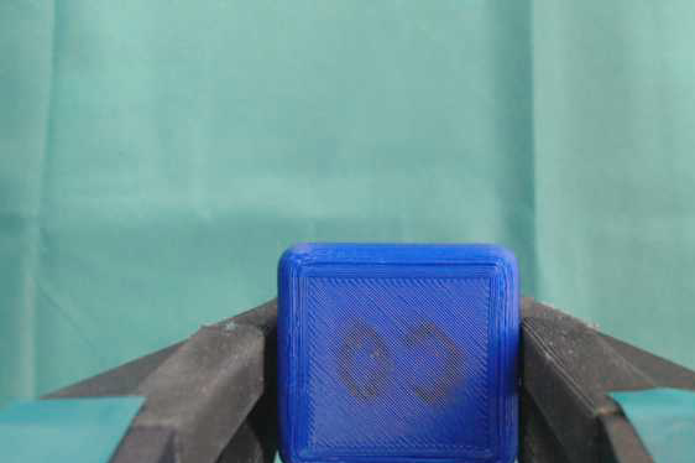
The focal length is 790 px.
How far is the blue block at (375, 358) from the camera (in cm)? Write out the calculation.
Physical size: about 4.1 cm
Edge pixels: (278, 358), (516, 358)
Size in the image = 516 - 278 = 238 px
Depth = focal length * physical size / size in the image = 790 * 4.1 / 238 = 13.6 cm
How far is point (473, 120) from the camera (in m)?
0.384
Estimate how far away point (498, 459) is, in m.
0.136
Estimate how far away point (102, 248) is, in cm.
37.5
